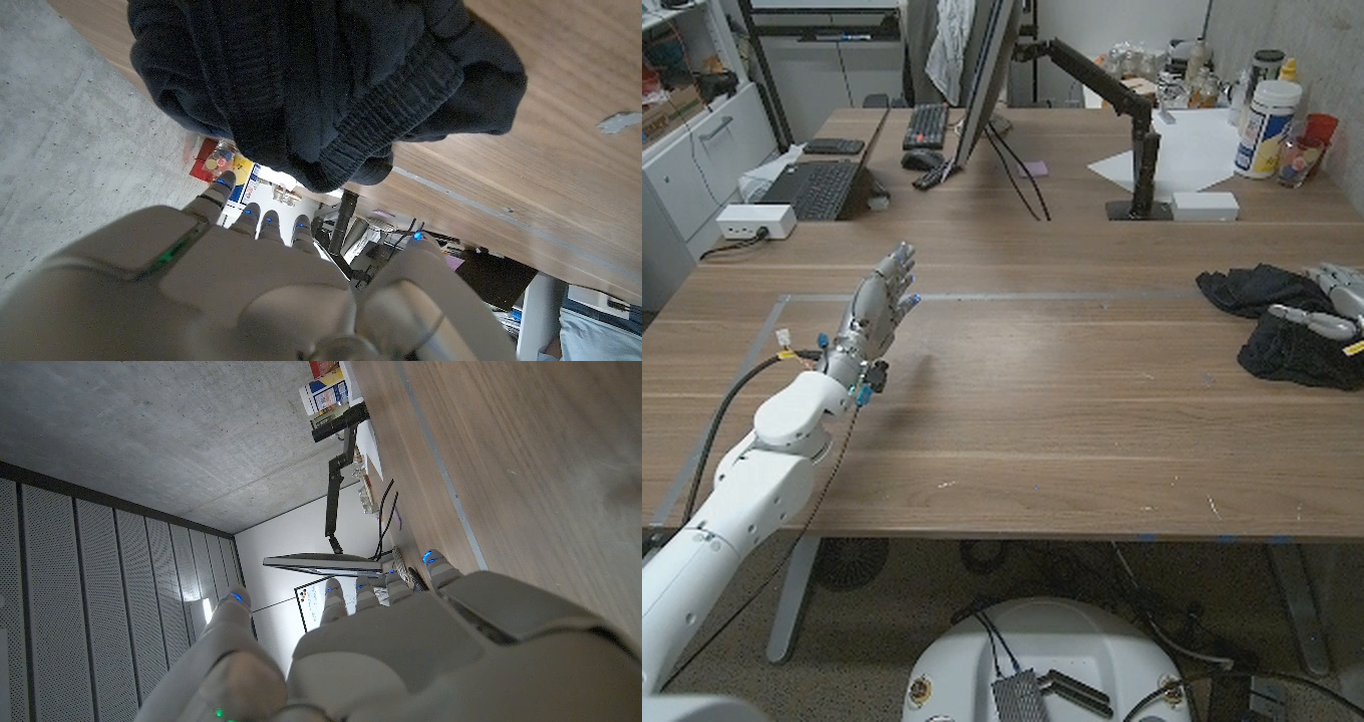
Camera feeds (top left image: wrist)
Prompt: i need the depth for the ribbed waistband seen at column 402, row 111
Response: 12.8 centimetres

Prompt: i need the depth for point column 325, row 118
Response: 13.1 centimetres

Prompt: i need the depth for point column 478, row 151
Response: 22.4 centimetres

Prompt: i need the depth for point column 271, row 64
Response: 11.2 centimetres

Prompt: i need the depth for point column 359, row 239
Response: 161.3 centimetres

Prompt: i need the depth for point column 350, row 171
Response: 16.7 centimetres

